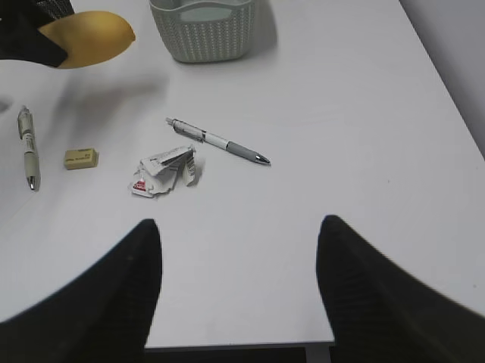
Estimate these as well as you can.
Compared to 1.2 centimetres, is the eraser at pixel (83, 158) wider? Yes
How far would I have to move to get from the eraser at pixel (83, 158) to the silver pen at pixel (183, 128) in a straight line, in centimeters? 11.8
